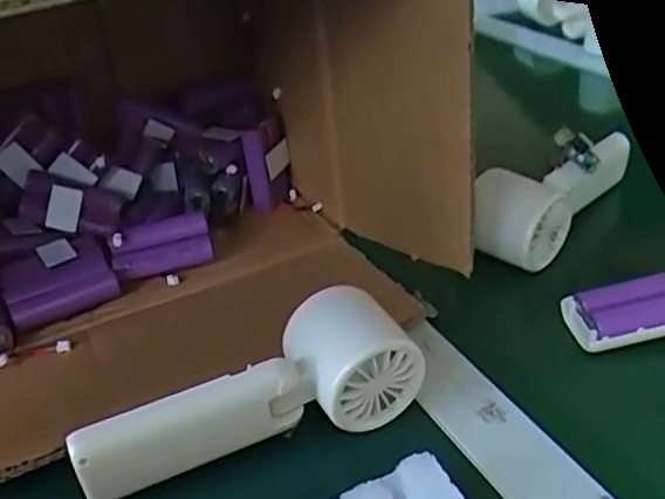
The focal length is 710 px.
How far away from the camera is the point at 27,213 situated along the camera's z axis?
0.485 meters

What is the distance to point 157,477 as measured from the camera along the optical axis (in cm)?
32.5

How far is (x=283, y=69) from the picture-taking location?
0.526m

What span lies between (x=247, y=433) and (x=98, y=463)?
0.068 metres

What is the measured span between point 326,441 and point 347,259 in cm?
15.5

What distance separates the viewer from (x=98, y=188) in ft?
1.687

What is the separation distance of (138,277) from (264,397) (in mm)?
173

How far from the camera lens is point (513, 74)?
3.049 feet

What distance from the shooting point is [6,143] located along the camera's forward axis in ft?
1.596

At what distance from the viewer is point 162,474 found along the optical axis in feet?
1.068

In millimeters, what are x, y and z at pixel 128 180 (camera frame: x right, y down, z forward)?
(-154, -51, 531)

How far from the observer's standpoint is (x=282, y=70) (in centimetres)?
52.7

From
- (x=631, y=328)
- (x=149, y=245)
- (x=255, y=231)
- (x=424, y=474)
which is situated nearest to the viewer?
(x=424, y=474)

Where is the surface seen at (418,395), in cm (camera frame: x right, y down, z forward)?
(4.4, 7.5, 36.3)

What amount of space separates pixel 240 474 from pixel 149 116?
0.950 ft

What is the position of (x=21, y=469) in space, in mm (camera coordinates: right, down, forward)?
(-147, 104, 334)

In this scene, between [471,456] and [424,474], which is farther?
[471,456]

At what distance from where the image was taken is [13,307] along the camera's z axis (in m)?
0.434

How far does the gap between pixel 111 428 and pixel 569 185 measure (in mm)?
337

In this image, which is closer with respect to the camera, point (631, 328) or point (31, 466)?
point (31, 466)

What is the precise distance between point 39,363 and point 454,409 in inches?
9.22

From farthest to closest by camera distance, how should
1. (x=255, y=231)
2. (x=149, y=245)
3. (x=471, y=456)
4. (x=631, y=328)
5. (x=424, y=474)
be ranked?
(x=255, y=231), (x=149, y=245), (x=631, y=328), (x=471, y=456), (x=424, y=474)

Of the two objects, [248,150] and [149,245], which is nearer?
[149,245]
